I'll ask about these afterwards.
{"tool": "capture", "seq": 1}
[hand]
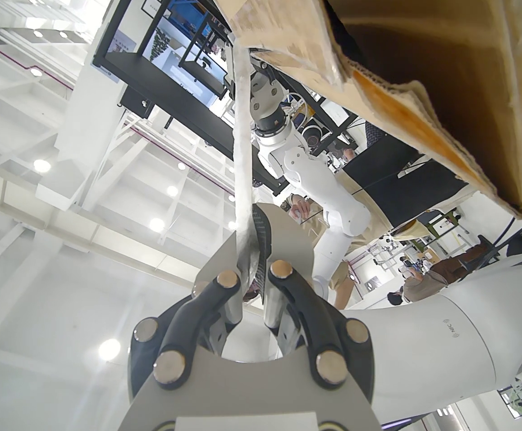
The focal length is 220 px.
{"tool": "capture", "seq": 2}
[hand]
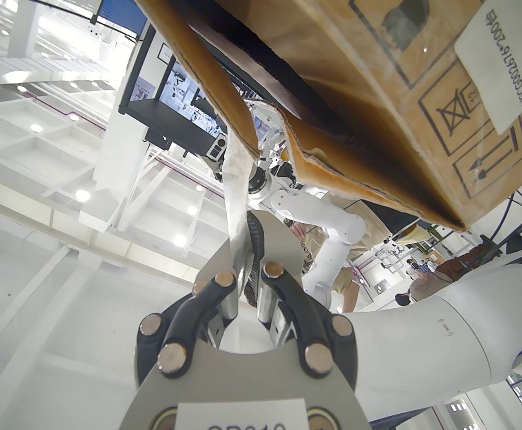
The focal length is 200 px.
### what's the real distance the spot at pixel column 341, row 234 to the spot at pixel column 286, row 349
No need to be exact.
60 cm

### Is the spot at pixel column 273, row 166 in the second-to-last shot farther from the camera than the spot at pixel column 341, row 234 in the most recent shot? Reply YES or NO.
NO

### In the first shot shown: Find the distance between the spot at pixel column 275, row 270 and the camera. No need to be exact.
8 cm

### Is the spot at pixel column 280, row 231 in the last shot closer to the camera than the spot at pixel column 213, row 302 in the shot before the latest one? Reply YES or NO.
NO

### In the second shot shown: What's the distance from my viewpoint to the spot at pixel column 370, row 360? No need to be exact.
41 cm

